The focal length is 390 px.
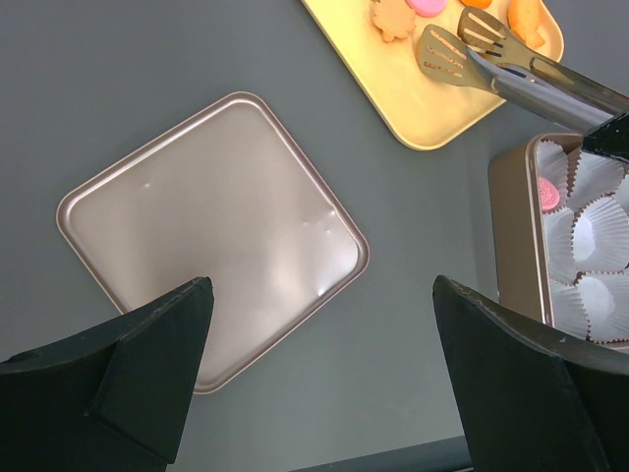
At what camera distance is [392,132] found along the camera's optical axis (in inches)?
13.56

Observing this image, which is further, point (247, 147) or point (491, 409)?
point (247, 147)

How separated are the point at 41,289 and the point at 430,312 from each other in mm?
314

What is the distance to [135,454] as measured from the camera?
0.091m

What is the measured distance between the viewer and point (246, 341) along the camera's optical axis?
308 mm

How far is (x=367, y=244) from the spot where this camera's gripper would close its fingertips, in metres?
0.191

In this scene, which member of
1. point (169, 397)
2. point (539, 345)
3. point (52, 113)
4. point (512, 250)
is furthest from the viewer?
point (512, 250)

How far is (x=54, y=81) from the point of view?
0.300m

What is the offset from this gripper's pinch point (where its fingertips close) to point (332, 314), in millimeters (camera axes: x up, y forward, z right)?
(-46, 176, 10)

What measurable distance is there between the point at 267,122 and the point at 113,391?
0.280 meters

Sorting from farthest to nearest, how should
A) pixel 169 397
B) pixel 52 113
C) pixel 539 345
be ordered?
1. pixel 52 113
2. pixel 169 397
3. pixel 539 345

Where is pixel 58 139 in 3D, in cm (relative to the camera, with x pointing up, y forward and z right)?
(7.6, 29.6, -20.4)

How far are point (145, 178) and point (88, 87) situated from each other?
0.087 metres

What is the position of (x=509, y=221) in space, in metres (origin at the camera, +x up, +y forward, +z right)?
(0.013, 0.341, 0.170)

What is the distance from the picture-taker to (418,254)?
13.62 inches

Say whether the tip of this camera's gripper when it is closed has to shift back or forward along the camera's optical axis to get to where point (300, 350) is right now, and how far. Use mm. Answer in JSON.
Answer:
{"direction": "forward", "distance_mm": 168}

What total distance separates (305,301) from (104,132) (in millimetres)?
211

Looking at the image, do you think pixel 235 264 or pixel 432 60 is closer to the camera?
pixel 235 264

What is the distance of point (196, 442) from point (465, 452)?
23.4cm

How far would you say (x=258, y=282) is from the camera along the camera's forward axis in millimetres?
314

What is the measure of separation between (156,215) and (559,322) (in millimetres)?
358

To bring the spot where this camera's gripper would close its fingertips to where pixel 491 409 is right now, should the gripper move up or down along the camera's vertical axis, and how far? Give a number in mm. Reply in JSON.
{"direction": "down", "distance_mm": 25}

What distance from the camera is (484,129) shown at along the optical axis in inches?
14.69

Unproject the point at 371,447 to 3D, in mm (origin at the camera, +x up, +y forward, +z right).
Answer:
(-178, 322, 44)

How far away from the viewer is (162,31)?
12.63 inches

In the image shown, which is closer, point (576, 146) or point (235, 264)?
point (235, 264)

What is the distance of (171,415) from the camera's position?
0.364 ft
